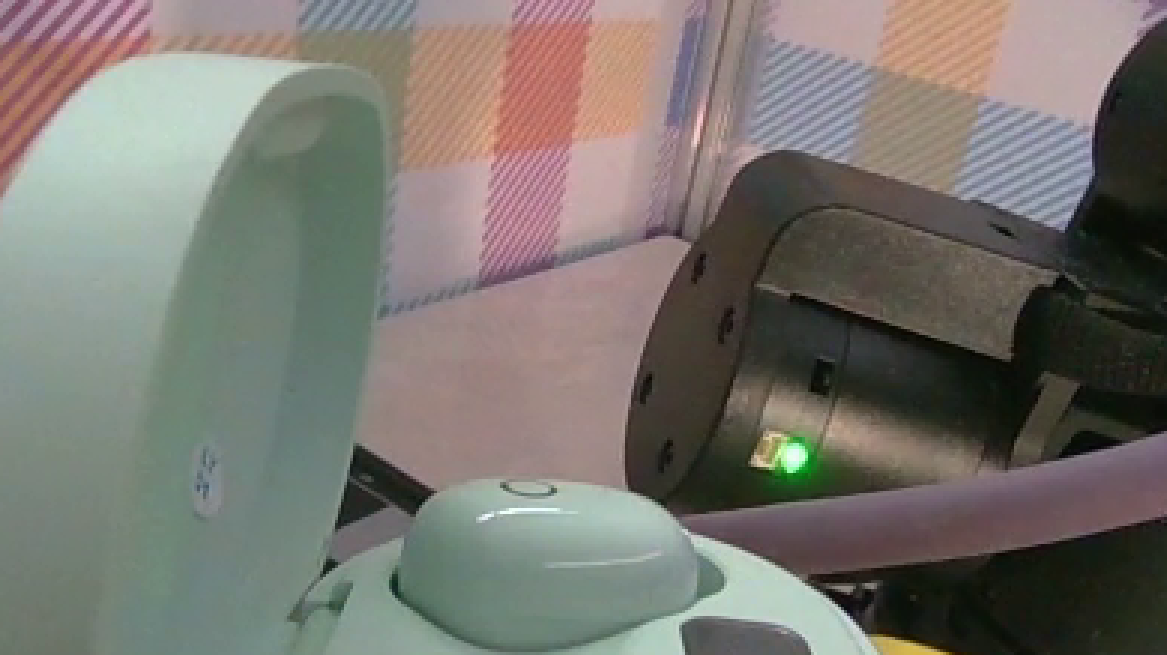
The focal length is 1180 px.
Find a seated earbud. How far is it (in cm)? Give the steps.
Position in the image: (546, 569)
Opposite edges: (399, 562), (698, 571)
Apparent span = sqrt((698 - 399)^2 + (571 - 562)^2) = 299 px
Physical span ≈ 2.1 cm
Distance from the camera = focal length * physical span / apparent span = 1180 * 2.1 / 299 = 8.3 cm
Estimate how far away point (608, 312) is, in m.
0.770
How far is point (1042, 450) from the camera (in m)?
0.199
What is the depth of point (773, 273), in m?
0.191
